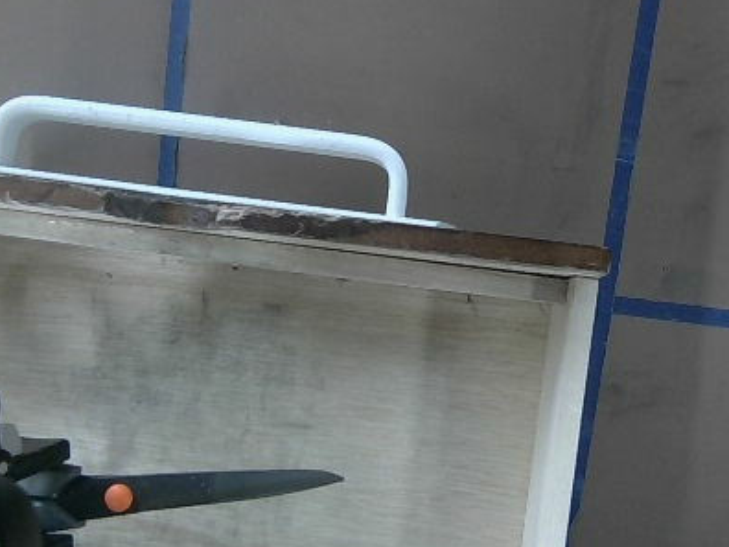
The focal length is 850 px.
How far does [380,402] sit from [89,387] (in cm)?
12.6

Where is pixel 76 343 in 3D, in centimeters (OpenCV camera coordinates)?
(-12.4, 3.0, 37.7)

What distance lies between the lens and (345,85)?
0.454 m

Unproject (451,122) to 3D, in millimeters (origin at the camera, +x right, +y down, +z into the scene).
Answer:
(46, -80, 450)

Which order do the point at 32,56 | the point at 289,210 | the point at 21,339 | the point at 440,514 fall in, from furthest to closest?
the point at 32,56, the point at 21,339, the point at 440,514, the point at 289,210

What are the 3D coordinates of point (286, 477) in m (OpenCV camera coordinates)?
(-0.031, 0.082, 0.343)

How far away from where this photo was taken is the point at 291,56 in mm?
456

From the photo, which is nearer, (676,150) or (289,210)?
(289,210)

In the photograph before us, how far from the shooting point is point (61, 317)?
378 millimetres

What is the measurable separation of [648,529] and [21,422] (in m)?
0.328

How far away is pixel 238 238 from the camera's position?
32.7cm

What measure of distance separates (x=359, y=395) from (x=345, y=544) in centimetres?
6.4

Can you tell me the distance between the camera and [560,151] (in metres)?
0.445

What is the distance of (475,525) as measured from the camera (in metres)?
0.355

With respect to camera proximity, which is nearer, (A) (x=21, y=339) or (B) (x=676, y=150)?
(A) (x=21, y=339)

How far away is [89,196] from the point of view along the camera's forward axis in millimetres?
310

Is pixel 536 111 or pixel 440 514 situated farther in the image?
pixel 536 111

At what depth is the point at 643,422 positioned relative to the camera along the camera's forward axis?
45.7 cm

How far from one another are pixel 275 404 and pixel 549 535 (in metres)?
0.127

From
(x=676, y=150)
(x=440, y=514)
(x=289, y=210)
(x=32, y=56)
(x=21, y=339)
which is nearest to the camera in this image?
(x=289, y=210)

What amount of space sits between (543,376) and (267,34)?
234mm

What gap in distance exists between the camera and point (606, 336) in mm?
454

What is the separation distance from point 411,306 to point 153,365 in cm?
11.4
